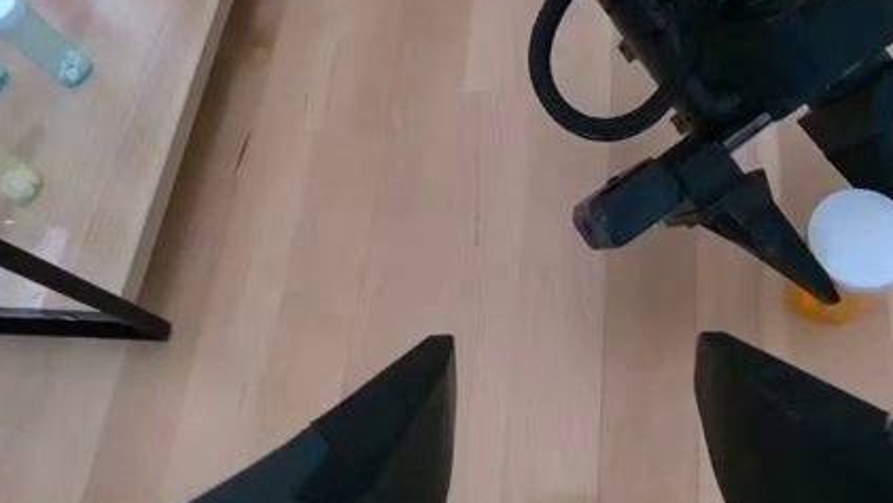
Right now, the white cap located at x=860, y=230 is 229 millimeters from the gripper tips.
